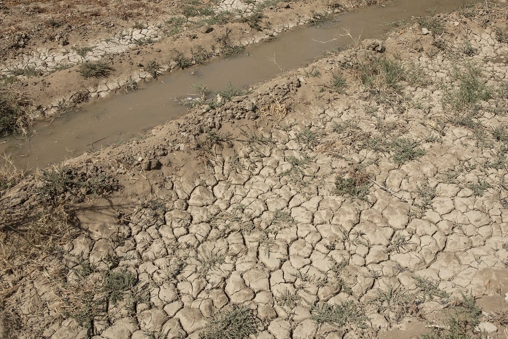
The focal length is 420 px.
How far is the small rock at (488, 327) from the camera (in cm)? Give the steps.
Edge pixels: (477, 324), (497, 330)
Physical span ≈ 17.4 cm
Apparent span = √((497 − 477)² + (330 − 324)²) = 21 px
Distance from the camera = focal length × physical span / apparent span = 420 × 17.4 / 21 = 348.0 cm
